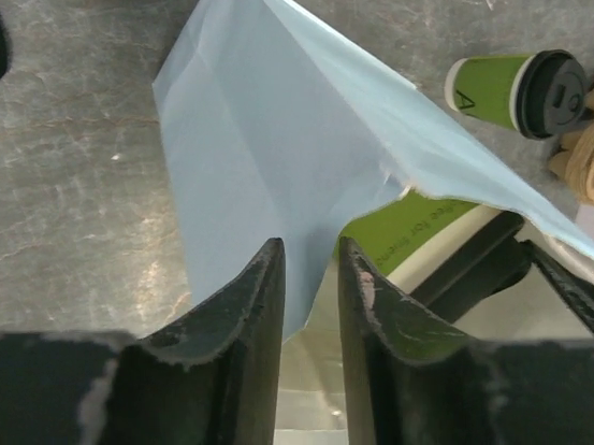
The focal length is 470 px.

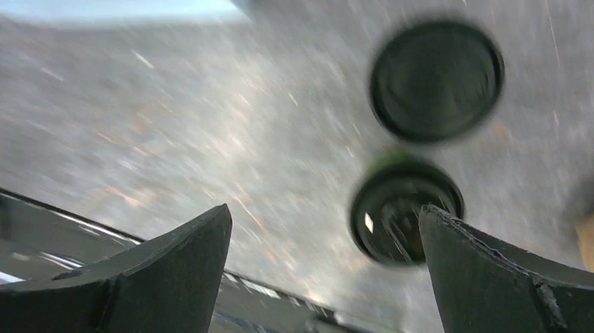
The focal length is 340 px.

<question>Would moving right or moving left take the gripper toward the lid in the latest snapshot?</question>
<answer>right</answer>
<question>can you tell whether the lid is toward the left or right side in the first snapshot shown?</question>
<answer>right</answer>
